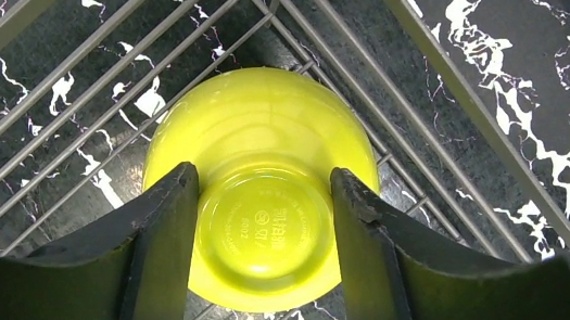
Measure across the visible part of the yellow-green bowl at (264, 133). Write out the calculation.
Actual size: about 9.3 cm
Edges: (216, 77), (317, 297)
Apparent size = sqrt((317 - 216)^2 + (297 - 77)^2) = 242 px
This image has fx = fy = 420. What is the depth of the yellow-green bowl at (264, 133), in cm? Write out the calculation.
Depth = focal length * actual size / apparent size = 420 * 9.3 / 242 = 16.1 cm
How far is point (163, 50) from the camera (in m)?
0.220
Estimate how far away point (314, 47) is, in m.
0.224
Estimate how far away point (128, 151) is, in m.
0.226
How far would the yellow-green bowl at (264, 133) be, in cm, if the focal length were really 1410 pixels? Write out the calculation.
Depth = focal length * actual size / apparent size = 1410 * 9.3 / 242 = 54.2 cm
